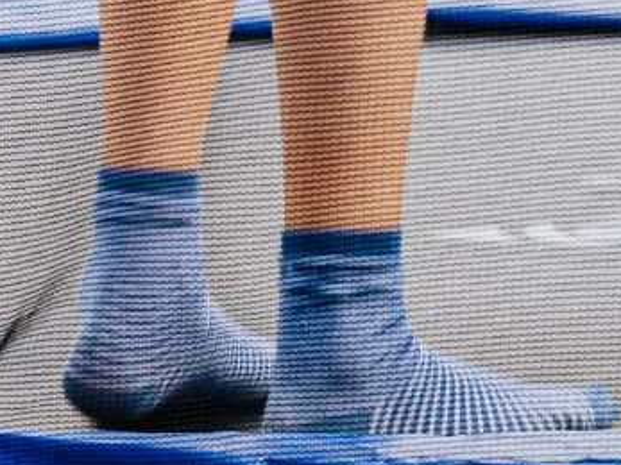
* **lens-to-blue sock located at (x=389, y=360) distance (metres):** 2.37
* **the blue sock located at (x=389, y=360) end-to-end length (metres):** 0.20
